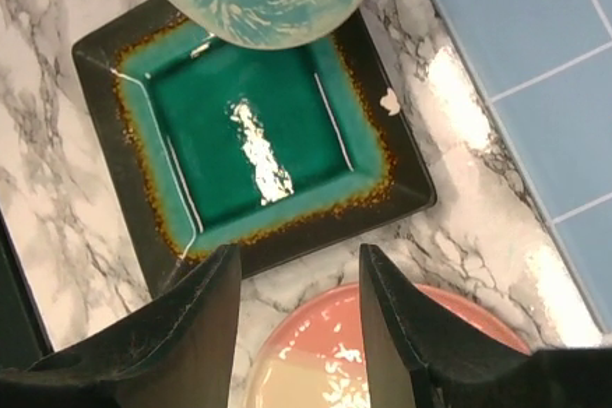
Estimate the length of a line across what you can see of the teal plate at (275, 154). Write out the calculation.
Actual size ~ 20.3 cm
Edges: (111, 170), (380, 68)
Size in the image = sqrt((380 - 111)**2 + (170 - 68)**2) = 288 px
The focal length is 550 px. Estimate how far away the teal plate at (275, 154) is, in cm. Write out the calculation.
Depth = focal length * actual size / size in the image = 550 * 20.3 / 288 = 38.8 cm
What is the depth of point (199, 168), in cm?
38.8
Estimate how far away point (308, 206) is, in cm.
36.2
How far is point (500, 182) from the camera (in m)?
0.344
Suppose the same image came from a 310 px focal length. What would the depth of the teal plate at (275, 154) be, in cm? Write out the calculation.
Depth = focal length * actual size / size in the image = 310 * 20.3 / 288 = 21.9 cm
